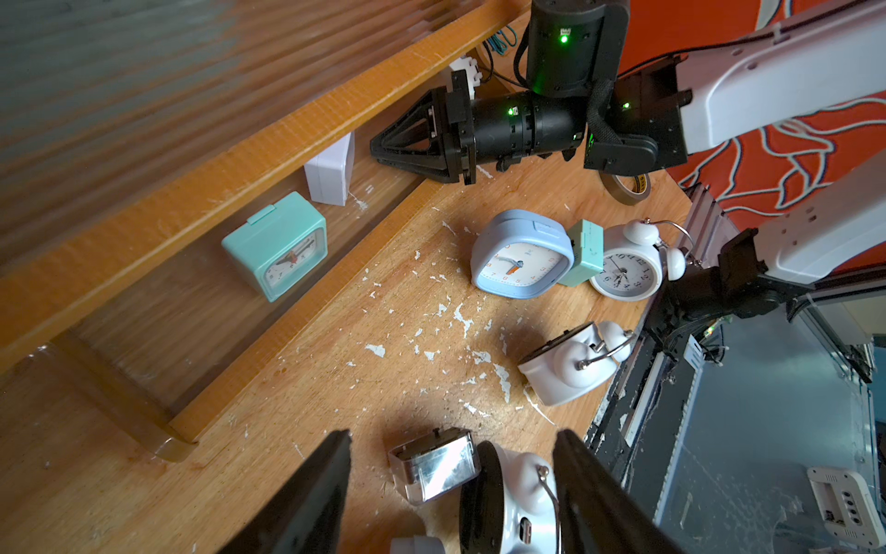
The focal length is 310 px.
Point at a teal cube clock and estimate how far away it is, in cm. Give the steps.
Pixel: (275, 249)
Endpoints: (256, 213), (306, 273)
Apparent size = √((306 - 256)² + (273 - 213)²) = 78 px
Physical size ≈ 5.5 cm
Depth = focal length × physical size / apparent size = 310 × 5.5 / 78 = 21.9 cm
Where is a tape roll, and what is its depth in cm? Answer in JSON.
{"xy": [629, 195], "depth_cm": 50.2}
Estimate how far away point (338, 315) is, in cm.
28.2
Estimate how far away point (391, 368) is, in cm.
28.6
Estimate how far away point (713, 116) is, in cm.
24.0
